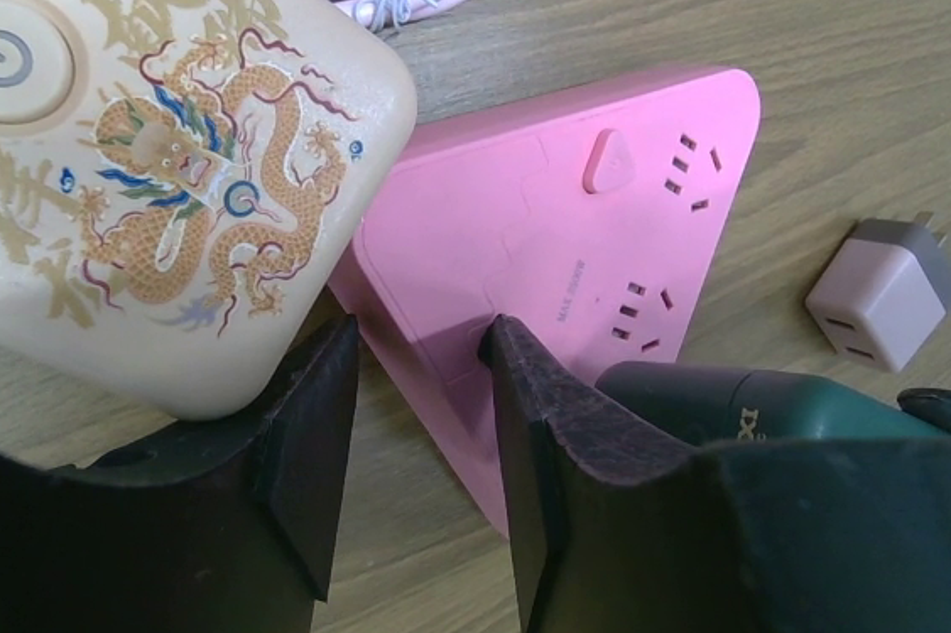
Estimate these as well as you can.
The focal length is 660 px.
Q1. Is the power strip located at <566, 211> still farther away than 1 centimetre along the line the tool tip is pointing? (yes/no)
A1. yes

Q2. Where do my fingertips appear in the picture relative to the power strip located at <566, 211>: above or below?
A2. below

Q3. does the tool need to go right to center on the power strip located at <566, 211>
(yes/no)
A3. yes

